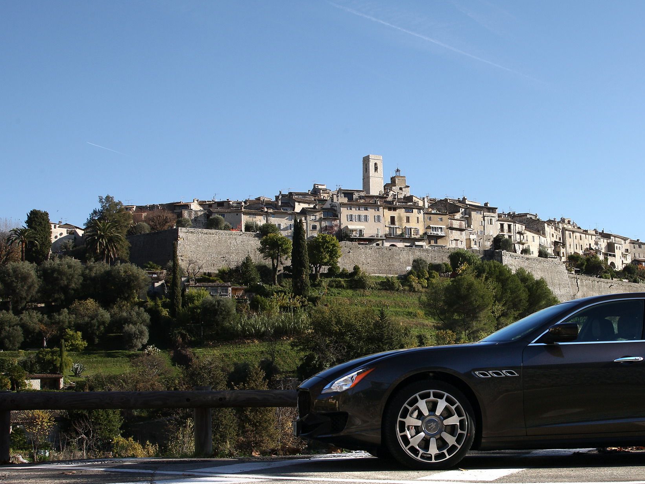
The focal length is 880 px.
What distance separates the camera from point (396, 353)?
6.48m

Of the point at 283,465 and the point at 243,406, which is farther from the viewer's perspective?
the point at 243,406

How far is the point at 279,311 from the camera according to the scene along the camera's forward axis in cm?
7412

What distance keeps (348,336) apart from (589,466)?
48730 millimetres

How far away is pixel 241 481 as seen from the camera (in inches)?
235

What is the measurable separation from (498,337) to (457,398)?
708 millimetres

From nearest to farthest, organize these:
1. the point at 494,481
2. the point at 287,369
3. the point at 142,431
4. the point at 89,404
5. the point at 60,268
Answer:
the point at 494,481 → the point at 89,404 → the point at 142,431 → the point at 287,369 → the point at 60,268

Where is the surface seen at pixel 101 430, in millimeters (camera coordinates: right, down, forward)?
(-7461, 6391, 30645)

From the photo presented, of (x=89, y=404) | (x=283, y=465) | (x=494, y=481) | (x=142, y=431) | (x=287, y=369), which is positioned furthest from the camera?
(x=287, y=369)

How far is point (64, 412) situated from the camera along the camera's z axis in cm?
3751

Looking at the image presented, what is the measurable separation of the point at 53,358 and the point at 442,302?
108ft

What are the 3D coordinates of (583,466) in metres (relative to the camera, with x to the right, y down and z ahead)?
(1.99, 1.71, 6.59)

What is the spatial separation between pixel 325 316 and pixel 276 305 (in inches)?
656

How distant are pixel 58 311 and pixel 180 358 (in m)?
17.8

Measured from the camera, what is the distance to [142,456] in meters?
8.50

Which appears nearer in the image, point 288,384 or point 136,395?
point 136,395

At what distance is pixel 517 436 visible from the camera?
250 inches

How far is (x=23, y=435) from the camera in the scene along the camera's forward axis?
33.0 metres

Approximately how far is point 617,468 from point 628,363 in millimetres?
779

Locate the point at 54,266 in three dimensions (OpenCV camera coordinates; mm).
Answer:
(-23108, 2054, 78222)

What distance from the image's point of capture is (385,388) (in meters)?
6.30

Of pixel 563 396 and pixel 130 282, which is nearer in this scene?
pixel 563 396

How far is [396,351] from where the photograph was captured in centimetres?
676
